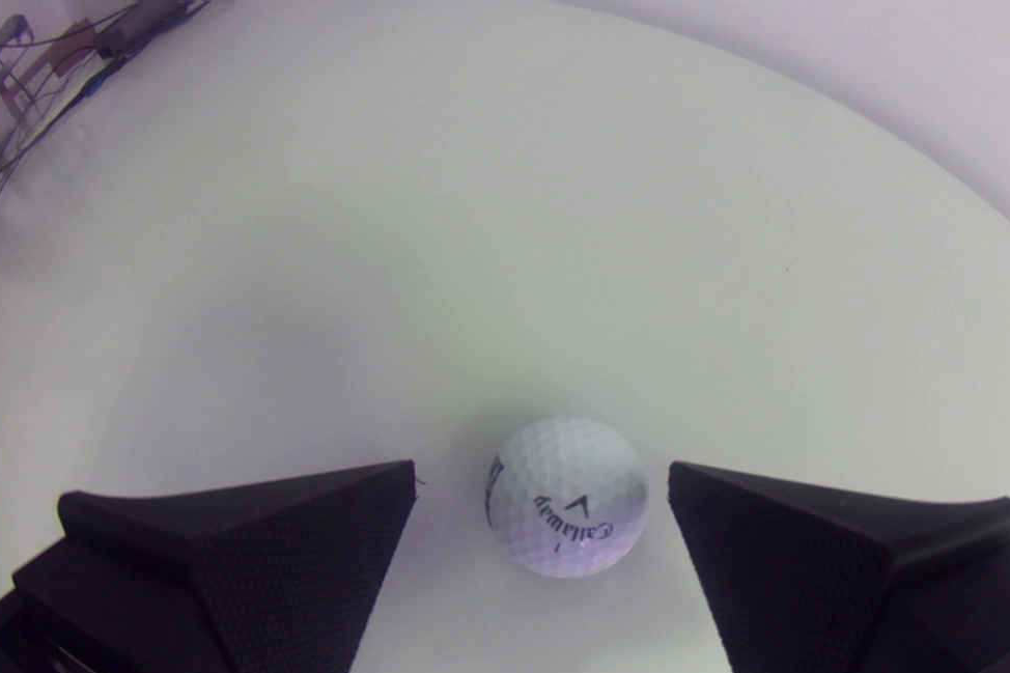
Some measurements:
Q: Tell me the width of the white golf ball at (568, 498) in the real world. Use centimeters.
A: 3.8 centimeters.
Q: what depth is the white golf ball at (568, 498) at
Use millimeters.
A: 98 millimeters.
